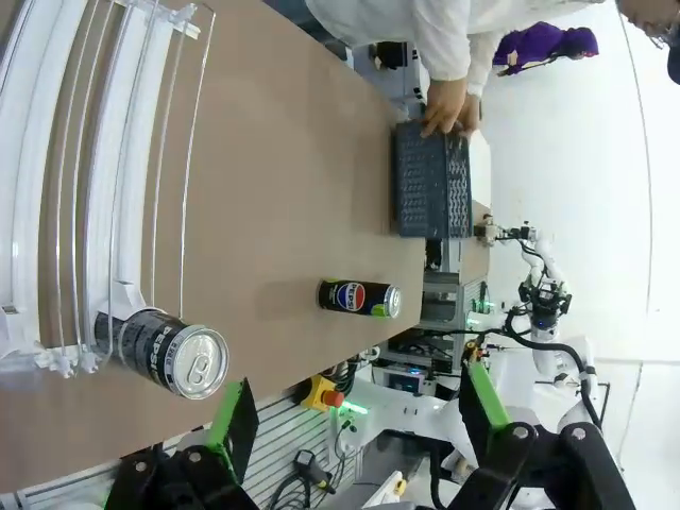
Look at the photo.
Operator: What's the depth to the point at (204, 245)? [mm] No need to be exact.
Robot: 444 millimetres.
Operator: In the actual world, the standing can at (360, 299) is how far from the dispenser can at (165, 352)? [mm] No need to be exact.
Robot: 403 millimetres.
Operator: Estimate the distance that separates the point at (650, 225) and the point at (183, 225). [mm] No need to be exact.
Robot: 4316 millimetres.
